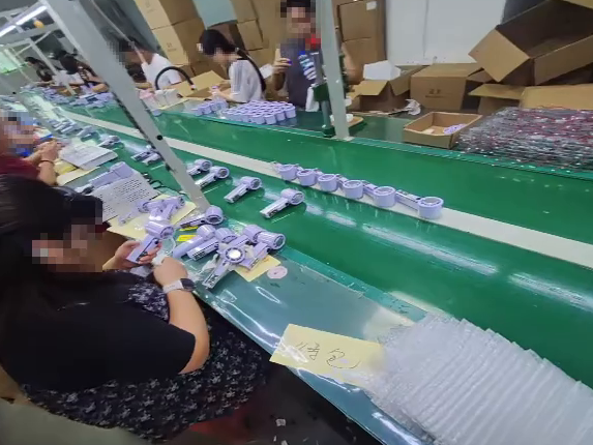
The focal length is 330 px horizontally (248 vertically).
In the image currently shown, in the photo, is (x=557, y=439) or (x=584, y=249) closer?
(x=557, y=439)

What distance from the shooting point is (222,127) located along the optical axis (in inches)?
91.84

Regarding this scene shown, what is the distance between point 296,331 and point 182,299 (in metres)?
0.283

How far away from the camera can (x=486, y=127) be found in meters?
1.164

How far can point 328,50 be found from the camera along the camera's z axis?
1181mm

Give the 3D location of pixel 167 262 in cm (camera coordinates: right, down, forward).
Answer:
(-33.5, 14.1, 81.9)

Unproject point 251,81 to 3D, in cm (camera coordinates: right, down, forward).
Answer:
(-31.6, -126.8, 231.3)

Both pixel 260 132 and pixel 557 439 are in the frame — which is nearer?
pixel 557 439

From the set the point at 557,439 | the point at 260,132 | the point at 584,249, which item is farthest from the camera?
the point at 260,132

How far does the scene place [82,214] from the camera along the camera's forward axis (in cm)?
61.9

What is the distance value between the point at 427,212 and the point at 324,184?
349 millimetres

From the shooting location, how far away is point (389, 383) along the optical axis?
512 mm

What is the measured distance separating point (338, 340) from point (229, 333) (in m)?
0.353

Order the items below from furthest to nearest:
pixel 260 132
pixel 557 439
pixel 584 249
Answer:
pixel 260 132 > pixel 584 249 > pixel 557 439

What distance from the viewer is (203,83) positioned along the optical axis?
9.495 ft

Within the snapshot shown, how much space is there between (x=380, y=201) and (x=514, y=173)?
1.769 ft

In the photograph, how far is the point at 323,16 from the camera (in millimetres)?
1090

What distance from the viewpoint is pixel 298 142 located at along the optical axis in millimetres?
1665

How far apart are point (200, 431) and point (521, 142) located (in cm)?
168.8

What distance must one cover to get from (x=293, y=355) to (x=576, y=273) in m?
0.634

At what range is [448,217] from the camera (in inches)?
36.18

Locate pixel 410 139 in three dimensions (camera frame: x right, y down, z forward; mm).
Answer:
(447, -425, 1341)
